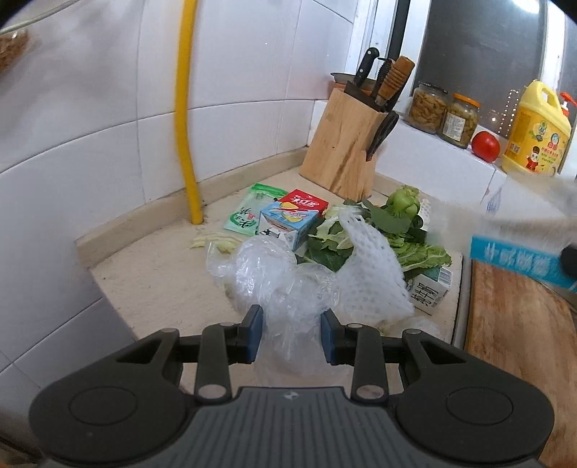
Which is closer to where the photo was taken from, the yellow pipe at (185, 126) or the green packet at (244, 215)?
the yellow pipe
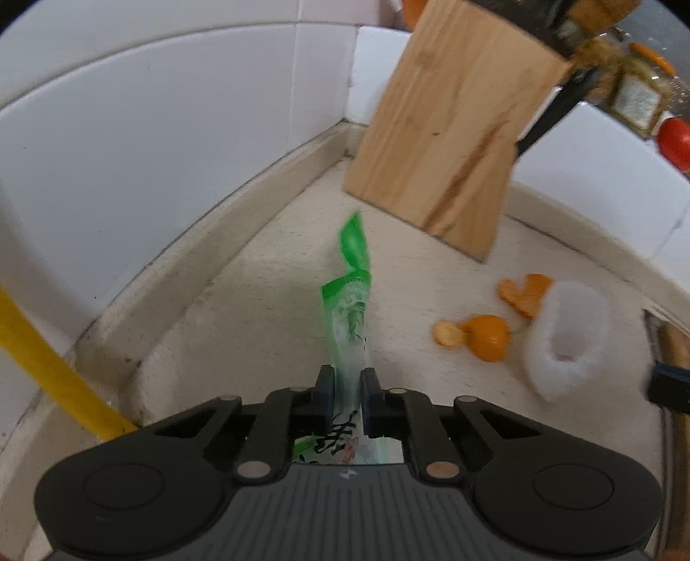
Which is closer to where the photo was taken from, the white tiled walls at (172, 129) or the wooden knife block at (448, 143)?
the white tiled walls
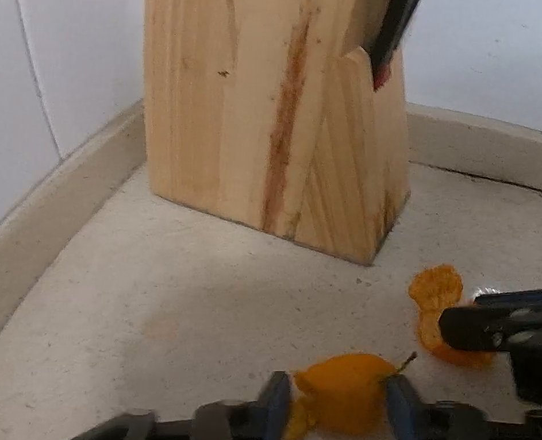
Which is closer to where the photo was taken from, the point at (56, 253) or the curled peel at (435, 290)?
the curled peel at (435, 290)
